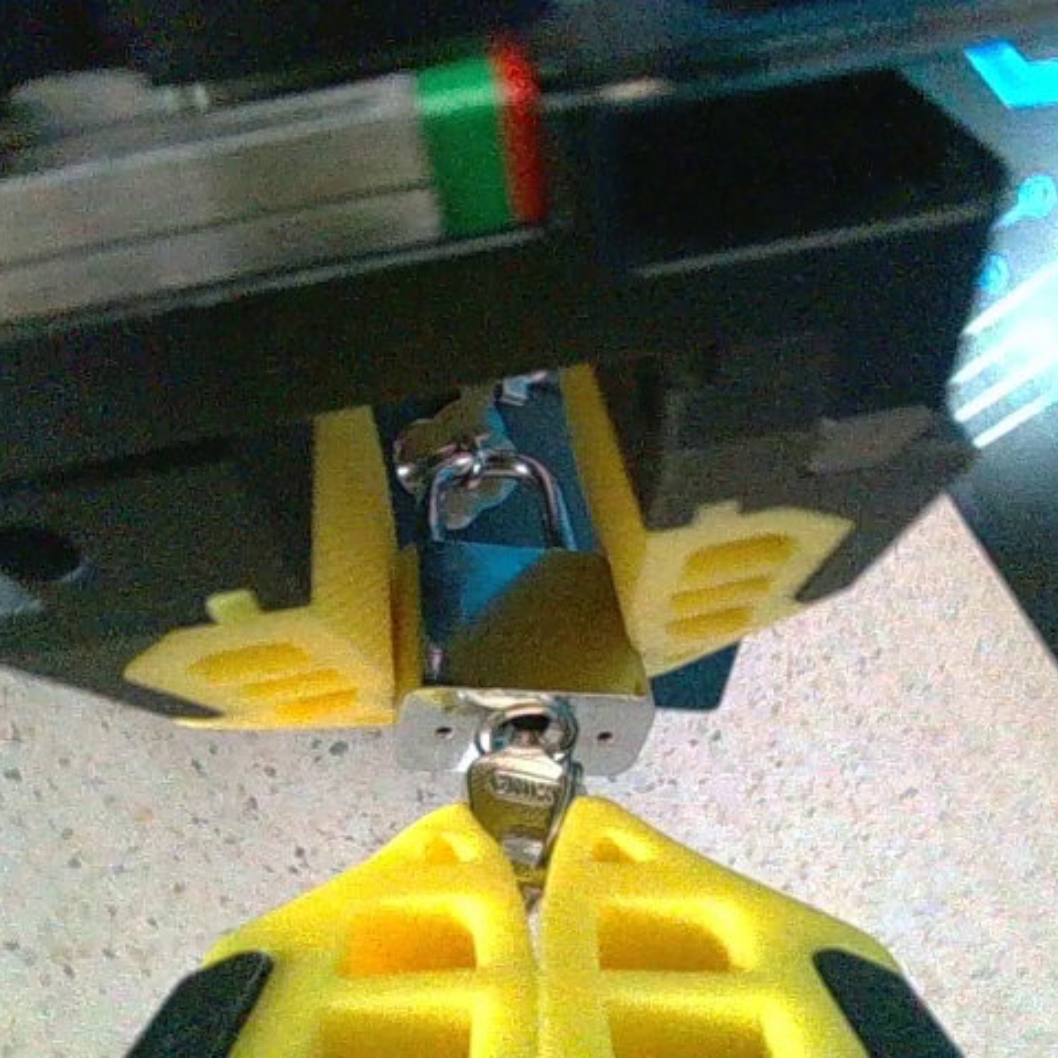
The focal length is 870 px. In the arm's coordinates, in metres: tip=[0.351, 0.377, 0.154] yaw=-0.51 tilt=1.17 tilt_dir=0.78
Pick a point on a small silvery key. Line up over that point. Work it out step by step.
Small silvery key: pixel (527, 790)
Spot straight below the gripper: (195, 1009)
Gap right in the image ≈ 0.002 m
Gap up in the image ≈ 0.009 m
Image right, in the arm's axes = (cos(yaw), sin(yaw)) = (cos(-0.51), sin(-0.51)) = (0.873, -0.488)
Image up, in the arm's axes = (-sin(yaw), cos(yaw)) = (0.488, 0.873)
Move = gap right × image right + gap up × image up = 0.002 × (0.873, -0.488) + 0.009 × (0.488, 0.873) = (0.006, 0.007) m
New position = tip + move = (0.351, 0.377) + (0.006, 0.007) = (0.357, 0.384) m
Length of the move = √(0.006² + 0.007²) = 0.009 m
Lined up to begin with (within 0.02 m)? 0.009 < 0.02, so yes
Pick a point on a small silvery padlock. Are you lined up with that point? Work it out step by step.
Small silvery padlock: pixel (523, 640)
Spot straight below the gripper: (195, 1009)
Gap right in the image ≈ -0.004 m
Gap up in the image ≈ 0.023 m
Image right, in the arm's axes = (cos(yaw), sin(yaw)) = (cos(-0.51), sin(-0.51)) = (0.873, -0.488)
Image up, in the arm's axes = (-sin(yaw), cos(yaw)) = (0.488, 0.873)
Move = gap right × image right + gap up × image up = -0.004 × (0.873, -0.488) + 0.023 × (0.488, 0.873) = (0.008, 0.022) m
New position = tip + move = (0.351, 0.377) + (0.008, 0.022) = (0.359, 0.399) m
Length of the move = √(0.008² + 0.022²) = 0.023 m
Lined up (within 0.02 m)? 0.023 ≥ 0.02, so no
